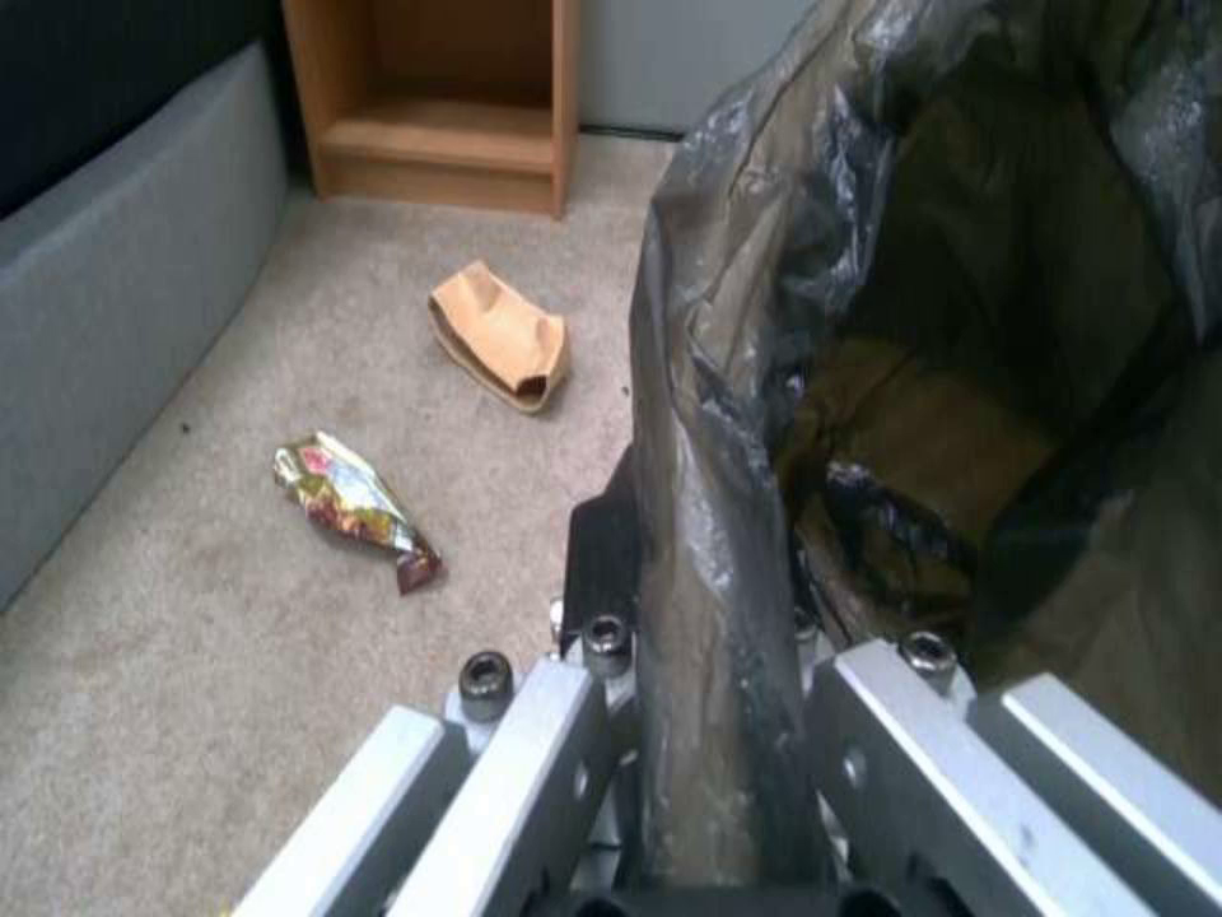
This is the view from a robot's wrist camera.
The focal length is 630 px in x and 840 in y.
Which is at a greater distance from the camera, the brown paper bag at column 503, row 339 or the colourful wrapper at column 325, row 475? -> brown paper bag
